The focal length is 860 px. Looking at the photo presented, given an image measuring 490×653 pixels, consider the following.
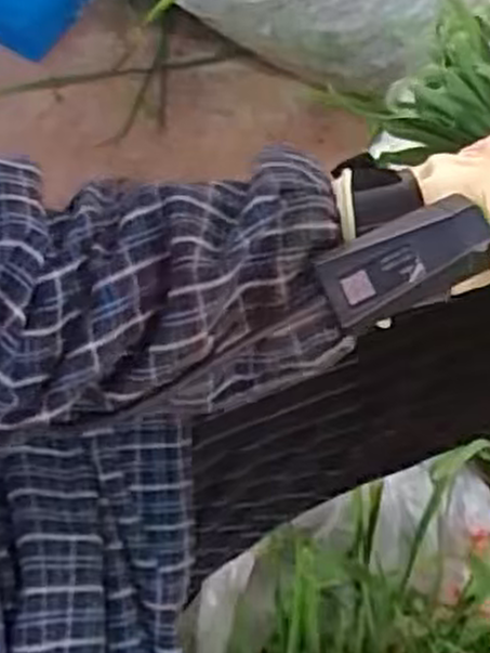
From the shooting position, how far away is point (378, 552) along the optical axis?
678 mm

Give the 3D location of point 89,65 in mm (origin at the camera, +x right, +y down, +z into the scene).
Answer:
(-197, -329, 1056)

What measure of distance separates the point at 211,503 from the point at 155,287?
0.544 ft

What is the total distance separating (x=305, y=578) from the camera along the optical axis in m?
0.66

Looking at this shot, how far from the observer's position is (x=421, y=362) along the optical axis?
46.9 cm

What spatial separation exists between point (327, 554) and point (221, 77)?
60.5cm

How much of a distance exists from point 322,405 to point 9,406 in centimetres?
18.5

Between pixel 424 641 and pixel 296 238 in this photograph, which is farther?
pixel 424 641

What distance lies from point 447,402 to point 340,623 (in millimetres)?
295

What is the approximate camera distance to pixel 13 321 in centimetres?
33.7

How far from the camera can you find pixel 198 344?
1.138ft

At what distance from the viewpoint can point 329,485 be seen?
0.50 metres

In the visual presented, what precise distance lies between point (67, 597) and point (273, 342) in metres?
0.15

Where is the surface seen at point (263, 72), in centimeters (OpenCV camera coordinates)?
(2.2, -31.0, 101.7)

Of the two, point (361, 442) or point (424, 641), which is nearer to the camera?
point (361, 442)

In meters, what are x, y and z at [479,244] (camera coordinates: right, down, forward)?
(0.089, -0.031, 0.323)

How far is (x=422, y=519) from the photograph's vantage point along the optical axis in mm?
690

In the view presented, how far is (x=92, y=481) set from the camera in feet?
1.45

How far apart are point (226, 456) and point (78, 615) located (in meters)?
0.11

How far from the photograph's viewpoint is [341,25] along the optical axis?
2.971 ft

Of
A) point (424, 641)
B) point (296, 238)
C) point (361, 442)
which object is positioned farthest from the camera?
point (424, 641)

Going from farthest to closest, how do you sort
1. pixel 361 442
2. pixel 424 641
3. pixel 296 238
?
pixel 424 641, pixel 361 442, pixel 296 238
